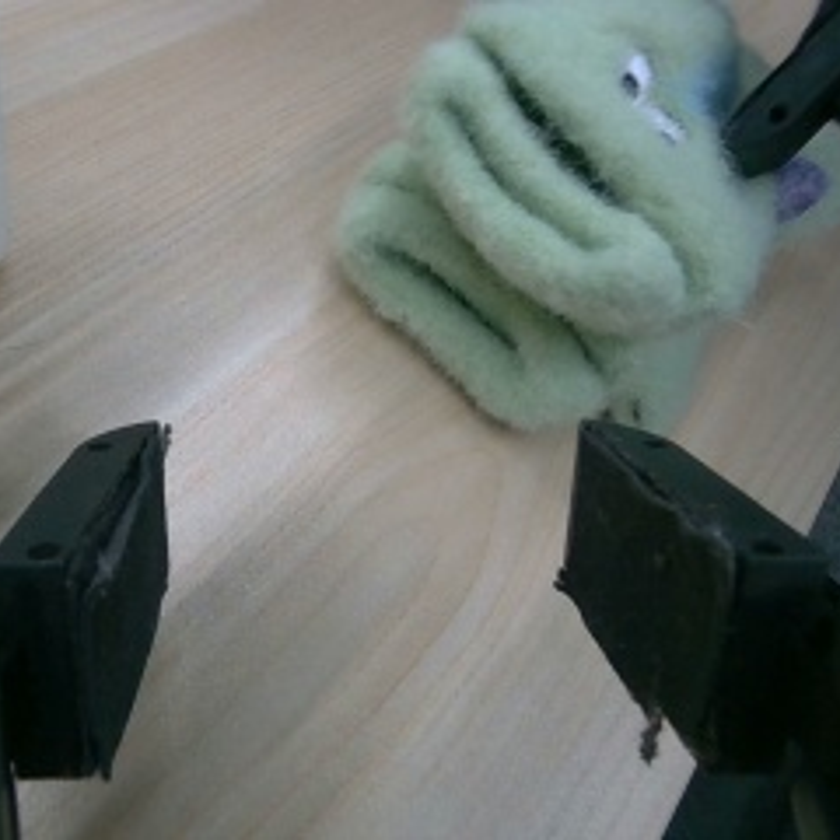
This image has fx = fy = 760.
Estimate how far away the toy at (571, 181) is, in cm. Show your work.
Real span ≈ 7.6 cm
Edges: (420, 56), (729, 313)
Span in the image = √((729 − 420)² + (313 − 56)²) = 402 px
Distance from the camera = focal length × real span / span in the image = 760 × 7.6 / 402 = 14.4 cm
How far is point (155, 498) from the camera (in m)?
0.093
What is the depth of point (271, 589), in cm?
13.1
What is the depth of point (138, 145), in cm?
17.3
